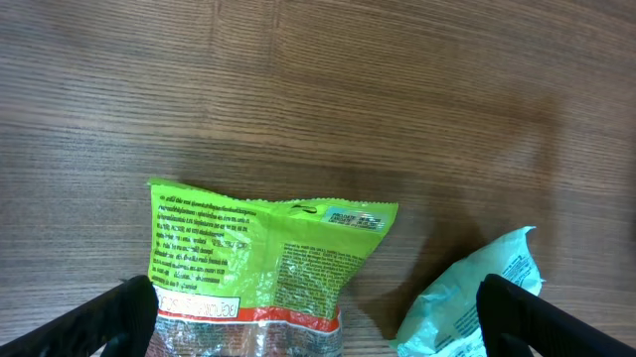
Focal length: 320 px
To be in line with the pale teal plastic packet, the fingertips should slide 8 centimetres to the right.
The approach depth from the fingertips to the green snack bag @ (256, 259) is about 7 centimetres.
To grasp the green snack bag @ (256, 259), the jaws have to slide left.
